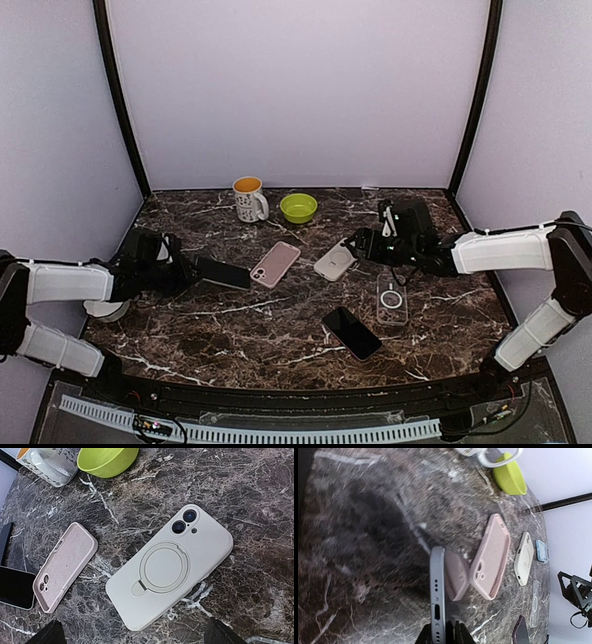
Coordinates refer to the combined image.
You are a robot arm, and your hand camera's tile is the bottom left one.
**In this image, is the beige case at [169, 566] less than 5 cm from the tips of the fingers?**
No

